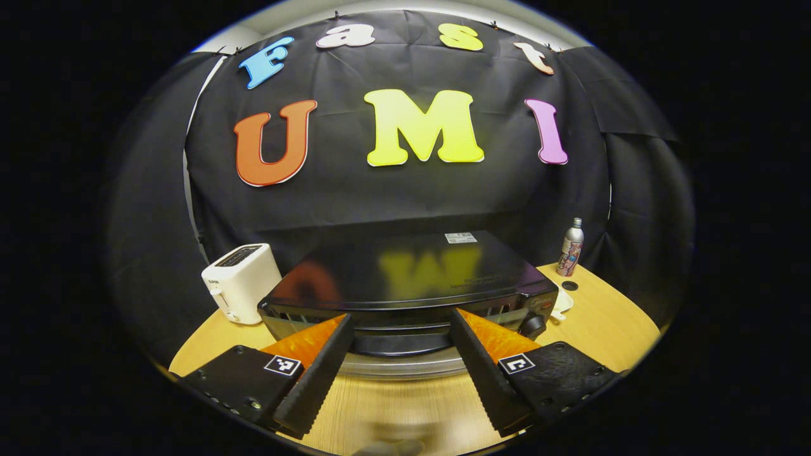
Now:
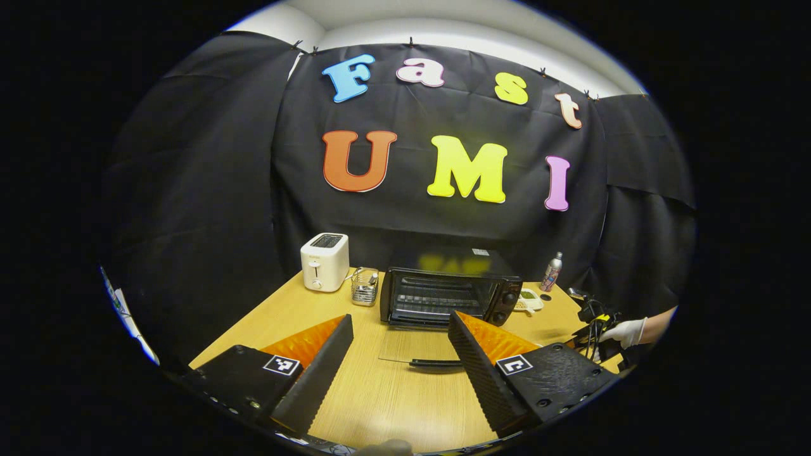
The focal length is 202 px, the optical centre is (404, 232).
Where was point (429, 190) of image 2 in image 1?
[371, 159]
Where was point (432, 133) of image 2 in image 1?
[364, 90]
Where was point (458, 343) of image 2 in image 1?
on the gripper
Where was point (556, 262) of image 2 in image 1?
[575, 233]
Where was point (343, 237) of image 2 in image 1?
[262, 247]
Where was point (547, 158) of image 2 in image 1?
[527, 102]
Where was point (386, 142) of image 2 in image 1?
[304, 113]
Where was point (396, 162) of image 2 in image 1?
[320, 134]
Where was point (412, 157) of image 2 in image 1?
[341, 123]
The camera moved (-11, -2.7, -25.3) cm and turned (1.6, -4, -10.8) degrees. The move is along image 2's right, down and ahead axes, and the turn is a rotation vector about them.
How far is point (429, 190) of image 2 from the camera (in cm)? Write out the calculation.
Same point in image 1: (371, 159)
Lens distortion: too large to triangulate
Estimated depth ≈ 76.2 cm
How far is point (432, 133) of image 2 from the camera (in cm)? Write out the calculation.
Same point in image 1: (364, 90)
Lens distortion: too large to triangulate
Estimated depth ≈ 72.0 cm
